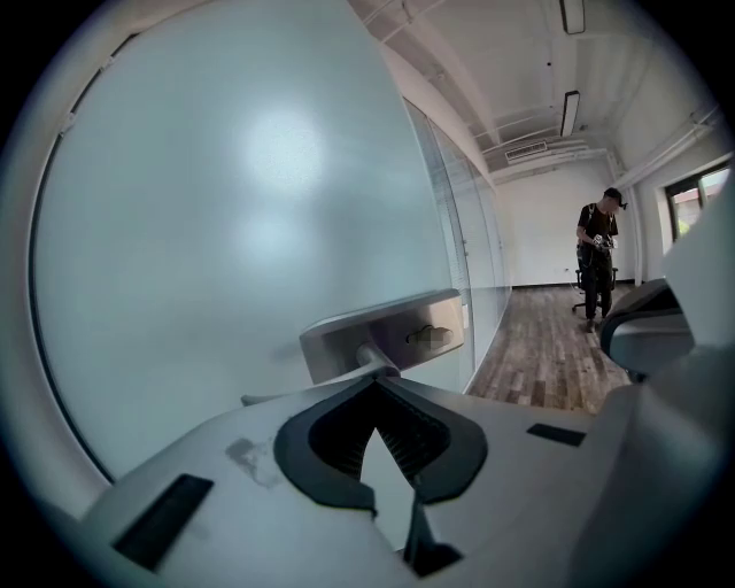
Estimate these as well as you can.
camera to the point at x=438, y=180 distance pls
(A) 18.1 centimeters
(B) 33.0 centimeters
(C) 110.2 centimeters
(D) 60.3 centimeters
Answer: C
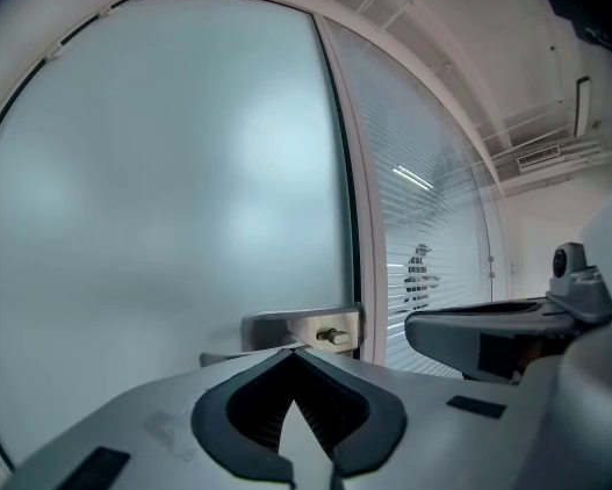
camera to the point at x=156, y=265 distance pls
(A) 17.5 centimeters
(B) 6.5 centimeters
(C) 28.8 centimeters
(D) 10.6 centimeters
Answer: A
